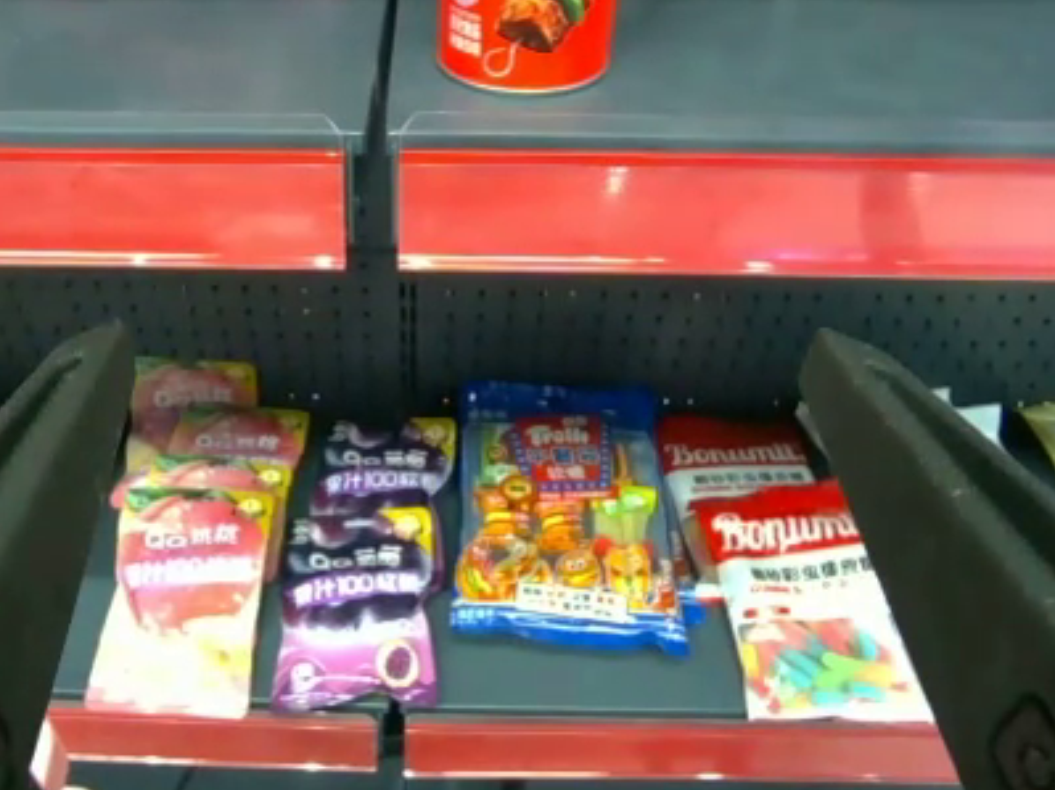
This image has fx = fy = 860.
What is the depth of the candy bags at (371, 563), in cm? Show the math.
Real span ≈ 11.7 cm
Edges: (285, 557), (444, 569)
Apparent span = √((444 − 285)² + (569 − 557)²) = 159 px
Depth = focal length × real span ÷ apparent span = 860 × 11.7 ÷ 159 = 63.3 cm
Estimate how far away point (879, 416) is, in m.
0.104
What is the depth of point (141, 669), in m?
0.578
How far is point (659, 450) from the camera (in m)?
0.703
